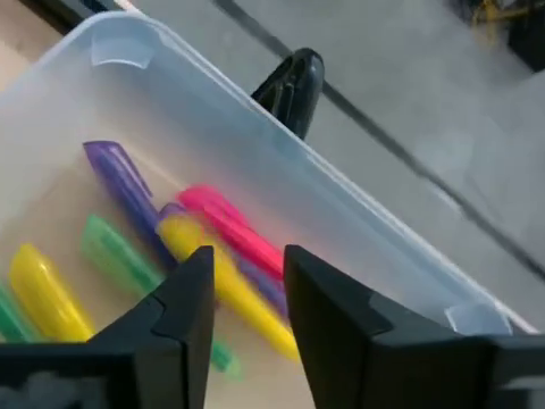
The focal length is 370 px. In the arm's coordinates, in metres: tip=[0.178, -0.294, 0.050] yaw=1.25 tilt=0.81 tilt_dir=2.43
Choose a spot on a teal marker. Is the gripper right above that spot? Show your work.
Teal marker: at (107, 250)
Where the gripper would land: (198, 289)
Error right in the image ≈ -0.039 m
Error up in the image ≈ 0.012 m
Image right, in the arm's axes = (cos(yaw), sin(yaw)) = (cos(1.25), sin(1.25)) = (0.315, 0.949)
Image up, in the arm's axes = (-sin(yaw), cos(yaw)) = (-0.949, 0.315)
Move = error right × image right + error up × image up = -0.039 × (0.315, 0.949) + 0.012 × (-0.949, 0.315) = (-0.024, -0.033) m
Target = tip + move = (0.178, -0.294) + (-0.024, -0.033) = (0.154, -0.327) m
Distance to move = √((-0.024)² + (-0.033)²) = 0.041 m
Lined up (within 0.02 m)? 0.041 ≥ 0.02, so no
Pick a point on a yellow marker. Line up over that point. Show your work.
Yellow marker: at (47, 300)
Where the gripper would land: (198, 289)
Error right in the image ≈ -0.058 m
Error up in the image ≈ -0.008 m
Image right, in the arm's axes = (cos(yaw), sin(yaw)) = (cos(1.25), sin(1.25)) = (0.315, 0.949)
Image up, in the arm's axes = (-sin(yaw), cos(yaw)) = (-0.949, 0.315)
Move = error right × image right + error up × image up = -0.058 × (0.315, 0.949) + (-0.008) × (-0.949, 0.315) = (-0.011, -0.058) m
Target = tip + move = (0.178, -0.294) + (-0.011, -0.058) = (0.167, -0.352) m
Distance to move = √((-0.011)² + (-0.058)²) = 0.059 m
Lined up already (within 0.02 m)? 0.059 ≥ 0.02, so no
